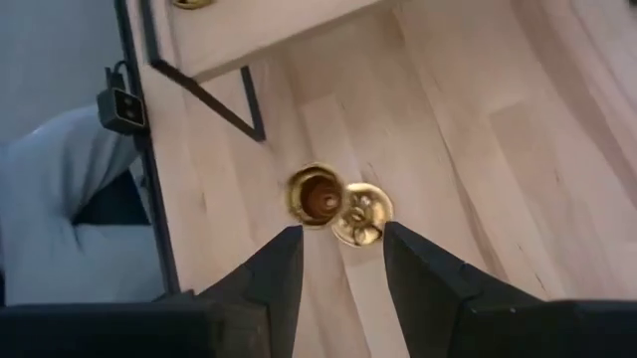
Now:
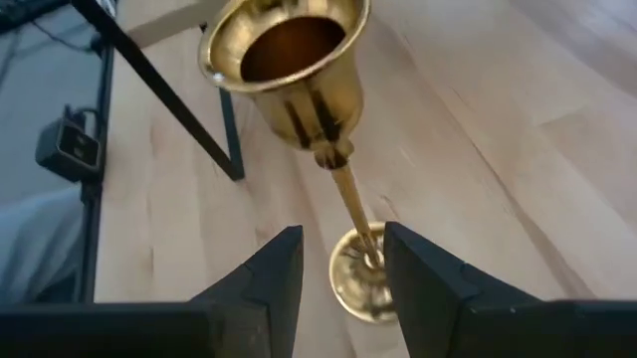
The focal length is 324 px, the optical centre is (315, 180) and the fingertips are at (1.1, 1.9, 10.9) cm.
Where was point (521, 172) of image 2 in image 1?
[466, 153]
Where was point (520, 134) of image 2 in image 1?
[472, 120]
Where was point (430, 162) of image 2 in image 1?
[405, 138]
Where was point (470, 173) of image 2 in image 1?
[431, 150]
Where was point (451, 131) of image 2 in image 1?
[422, 110]
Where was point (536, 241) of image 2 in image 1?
[467, 210]
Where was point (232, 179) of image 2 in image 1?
[255, 140]
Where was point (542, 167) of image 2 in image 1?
[482, 150]
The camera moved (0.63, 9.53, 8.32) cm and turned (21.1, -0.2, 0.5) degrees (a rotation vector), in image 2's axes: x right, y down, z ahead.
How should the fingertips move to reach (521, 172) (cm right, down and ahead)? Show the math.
Same point in image 1: (466, 153)
Lens distortion: small
Without the rotation = (466, 153) rotated by (-21.1, 0.2, -0.5) degrees = (473, 274)
Disparity in y = 274 - 172 = 102 px
Pixels from centre = 274 - 180 = 94 px
Depth = (focal length * move down - pixels from centre * move ahead) / disparity = (324 * 9.53 - 94 * 8.32) / 102 = (3087.72 - 782.08) / 102 = 2305.64 / 102 = 22.6 cm
Right of the camera = (x - centre x) * depth / focal length = (521 - 315) * 22.6 / 324 = 14.4 cm
Down from the camera = (y - centre y) * depth / focal length = (172 - 180) * 22.6 / 324 = -0.6 cm
From the fingertips = (right, down, depth) - fingertips = (14.4, -0.6, 22.6) - (1.1, 1.9, 10.9) = (13.3, -2.5, 11.7) cm
Would closing now pinch that exact spot? no
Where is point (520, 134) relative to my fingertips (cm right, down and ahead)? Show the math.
Same point in image 1: (472, 120)
Lens distortion: small
Without the rotation = (472, 120) rotated by (-21.1, 0.2, -0.5) degrees = (473, 239)
Disparity in y = 239 - 134 = 105 px
Pixels from centre = 239 - 180 = 59 px
Depth = (focal length * move down - pixels from centre * move ahead) / disparity = (324 * 9.53 - 59 * 8.32) / 105 = (3087.72 - 490.88) / 105 = 2596.84 / 105 = 24.7 cm
Right of the camera = (x - centre x) * depth / focal length = (520 - 315) * 24.7 / 324 = 15.6 cm
Down from the camera = (y - centre y) * depth / focal length = (134 - 180) * 24.7 / 324 = -3.5 cm
From the fingertips = (right, down, depth) - fingertips = (15.6, -3.5, 24.7) - (1.1, 1.9, 10.9) = (14.5, -5.4, 13.8) cm
Would closing now pinch that exact spot? no
